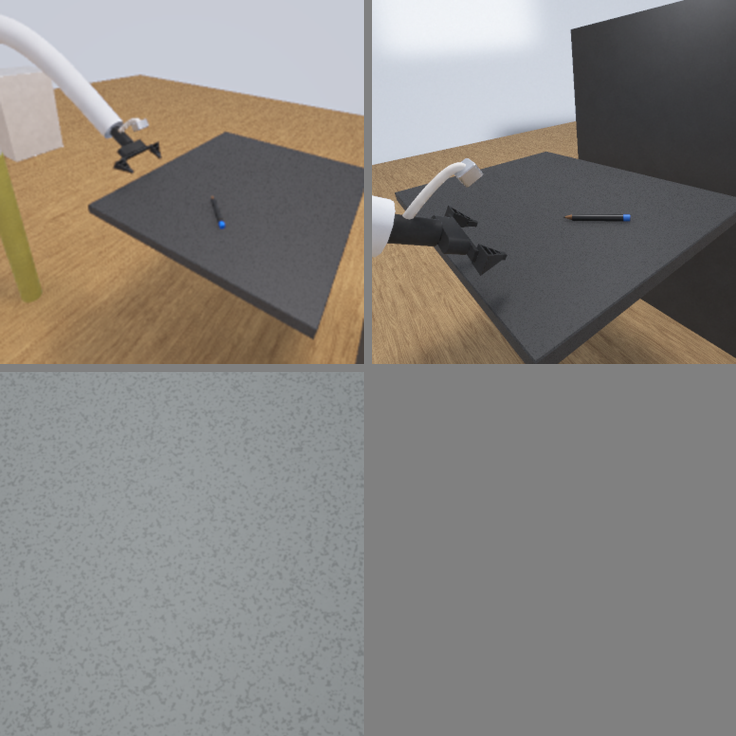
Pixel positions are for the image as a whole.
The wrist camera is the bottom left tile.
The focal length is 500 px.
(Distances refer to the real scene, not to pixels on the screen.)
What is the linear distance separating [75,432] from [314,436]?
11.0cm

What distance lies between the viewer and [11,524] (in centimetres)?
21.9

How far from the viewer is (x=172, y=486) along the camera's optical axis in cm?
21.7

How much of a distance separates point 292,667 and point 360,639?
0.027 metres

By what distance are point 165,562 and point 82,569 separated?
0.034 meters

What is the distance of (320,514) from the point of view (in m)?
0.200

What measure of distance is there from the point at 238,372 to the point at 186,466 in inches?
2.39

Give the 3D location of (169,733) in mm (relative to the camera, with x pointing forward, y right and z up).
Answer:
(170, -4, -61)

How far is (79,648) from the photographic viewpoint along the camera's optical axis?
0.621 ft

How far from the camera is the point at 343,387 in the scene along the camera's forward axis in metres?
0.229

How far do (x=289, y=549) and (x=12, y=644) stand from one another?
0.112 m

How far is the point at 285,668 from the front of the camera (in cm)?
17.4

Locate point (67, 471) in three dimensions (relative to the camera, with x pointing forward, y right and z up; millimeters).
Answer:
(228, -51, 37)

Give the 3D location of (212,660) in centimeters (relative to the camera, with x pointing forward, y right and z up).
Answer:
(17.9, 1.1, -3.9)

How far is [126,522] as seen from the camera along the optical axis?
8.32 inches

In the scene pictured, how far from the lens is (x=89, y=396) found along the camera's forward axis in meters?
0.248

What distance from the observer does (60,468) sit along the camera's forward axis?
0.230 meters
